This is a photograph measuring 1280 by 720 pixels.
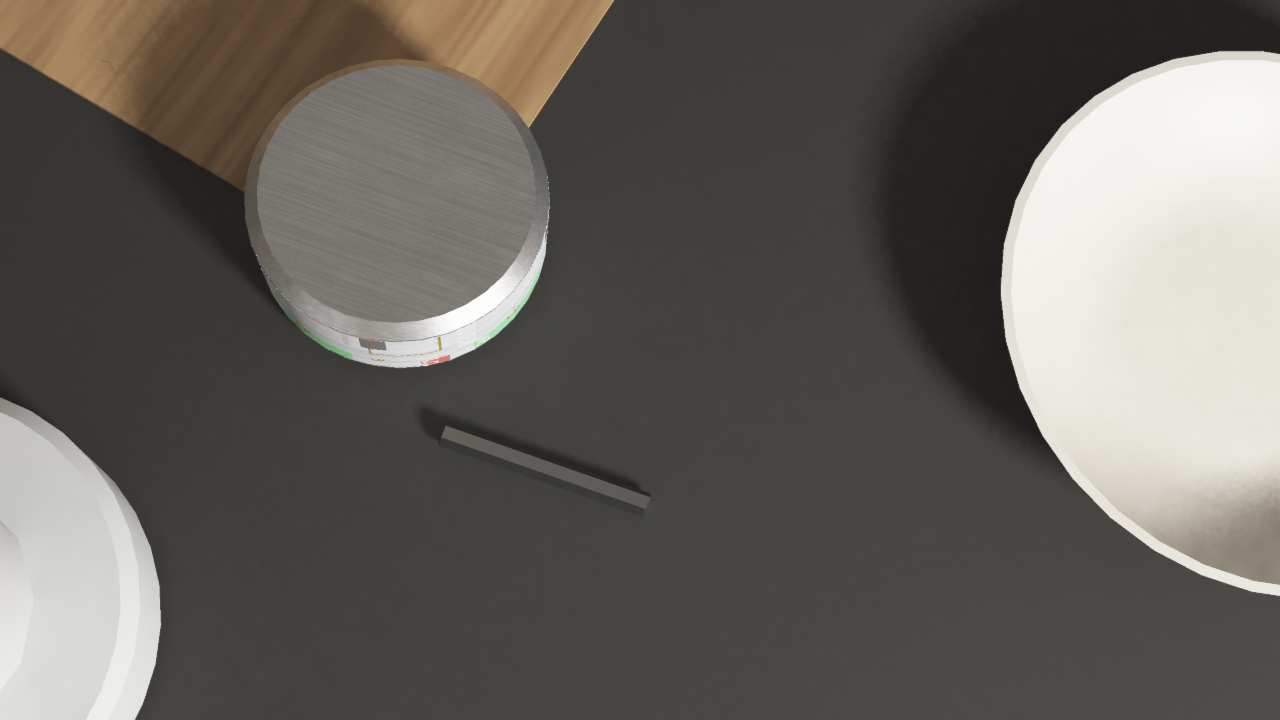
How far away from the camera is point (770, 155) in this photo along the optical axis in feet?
1.651

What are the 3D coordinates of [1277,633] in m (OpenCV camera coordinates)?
(0.187, 0.080, 0.474)

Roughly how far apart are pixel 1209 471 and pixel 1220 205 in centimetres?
8.6

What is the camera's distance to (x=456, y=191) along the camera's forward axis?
1.483 feet

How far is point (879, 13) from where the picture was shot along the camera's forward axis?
20.49 inches

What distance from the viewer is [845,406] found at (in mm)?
482

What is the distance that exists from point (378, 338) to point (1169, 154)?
0.820 feet

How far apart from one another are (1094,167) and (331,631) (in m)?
0.265

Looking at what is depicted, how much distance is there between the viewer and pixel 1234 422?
487mm

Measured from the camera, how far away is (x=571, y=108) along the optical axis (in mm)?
502

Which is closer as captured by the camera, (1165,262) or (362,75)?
(362,75)

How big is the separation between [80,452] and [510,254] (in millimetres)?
126

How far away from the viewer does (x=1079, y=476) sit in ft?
1.475

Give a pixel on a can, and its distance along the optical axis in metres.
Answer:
(398, 212), 0.449 metres

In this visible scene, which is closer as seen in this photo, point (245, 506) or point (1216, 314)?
point (245, 506)

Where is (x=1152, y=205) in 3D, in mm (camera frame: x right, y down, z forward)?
(159, -48, 503)

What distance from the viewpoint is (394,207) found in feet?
1.473
